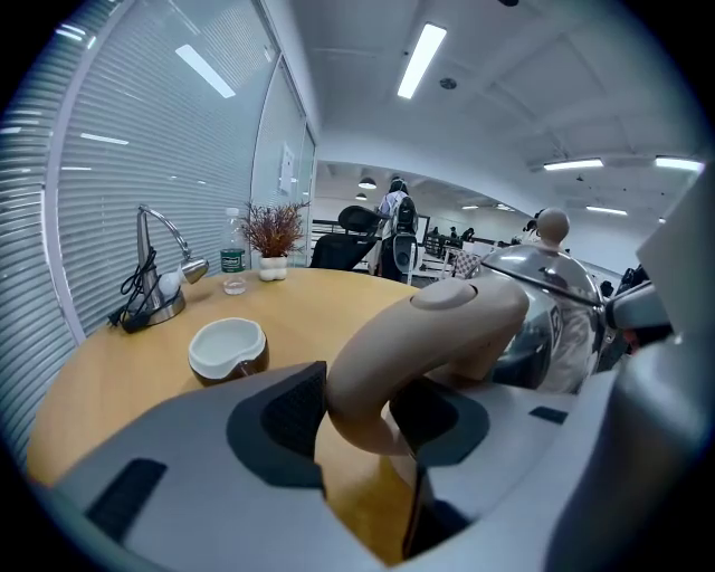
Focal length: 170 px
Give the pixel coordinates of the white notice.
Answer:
287,158
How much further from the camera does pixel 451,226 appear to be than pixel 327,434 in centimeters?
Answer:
399.2 centimetres
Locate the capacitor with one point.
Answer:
not visible
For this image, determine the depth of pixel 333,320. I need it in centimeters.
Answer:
36.4 centimetres
